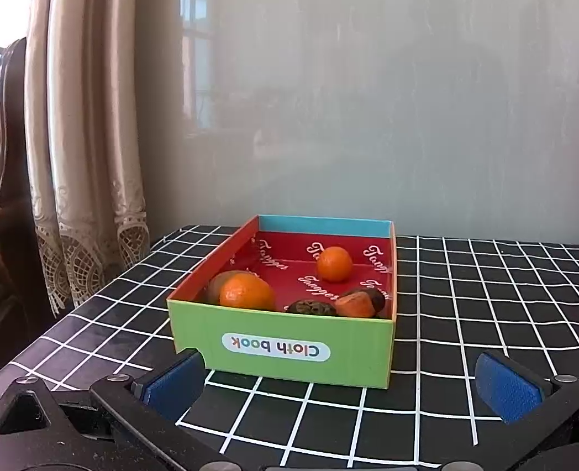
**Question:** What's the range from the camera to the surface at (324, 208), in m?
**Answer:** 0.680 meters or so.

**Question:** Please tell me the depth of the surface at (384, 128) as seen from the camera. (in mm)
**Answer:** Around 616 millimeters.

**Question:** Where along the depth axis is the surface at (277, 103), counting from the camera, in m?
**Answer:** It's roughly 0.650 meters from the lens.

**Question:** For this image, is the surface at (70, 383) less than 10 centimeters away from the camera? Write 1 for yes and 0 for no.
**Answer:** 0

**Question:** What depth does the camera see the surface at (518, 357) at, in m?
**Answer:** About 0.301 meters from the camera.

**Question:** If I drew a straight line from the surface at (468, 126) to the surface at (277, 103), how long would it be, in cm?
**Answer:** Estimated: 30.6 centimeters.

